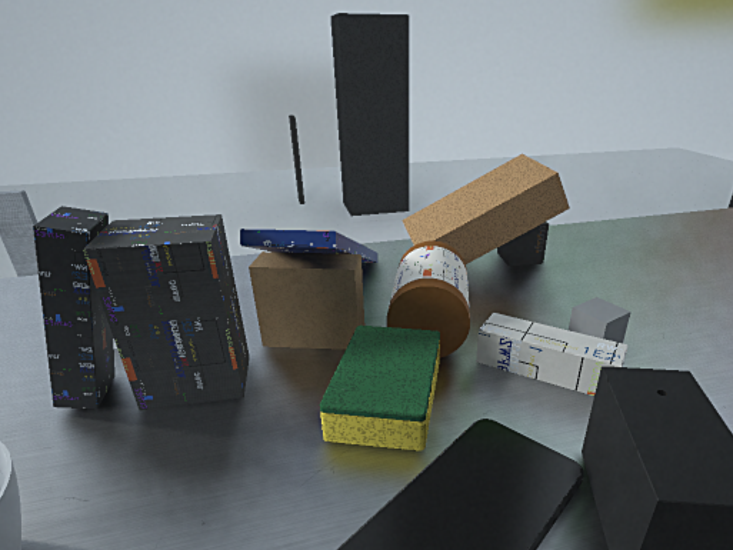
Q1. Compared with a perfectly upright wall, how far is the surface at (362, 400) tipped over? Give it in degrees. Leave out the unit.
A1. 90

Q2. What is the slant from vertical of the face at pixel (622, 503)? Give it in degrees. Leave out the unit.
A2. 0

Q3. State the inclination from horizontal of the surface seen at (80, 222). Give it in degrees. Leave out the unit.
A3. 14

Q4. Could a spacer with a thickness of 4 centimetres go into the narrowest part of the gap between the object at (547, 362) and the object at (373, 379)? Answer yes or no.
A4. No.

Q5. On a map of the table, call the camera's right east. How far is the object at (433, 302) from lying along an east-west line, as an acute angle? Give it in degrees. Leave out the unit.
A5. 81

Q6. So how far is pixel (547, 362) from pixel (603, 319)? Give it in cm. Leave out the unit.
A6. 7

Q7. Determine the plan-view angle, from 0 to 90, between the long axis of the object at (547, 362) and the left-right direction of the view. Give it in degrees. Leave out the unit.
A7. 33

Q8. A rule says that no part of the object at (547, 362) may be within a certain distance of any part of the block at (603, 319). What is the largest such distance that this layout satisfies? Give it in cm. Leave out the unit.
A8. 2

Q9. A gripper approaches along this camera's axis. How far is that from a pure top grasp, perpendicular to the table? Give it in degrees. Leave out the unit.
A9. 66

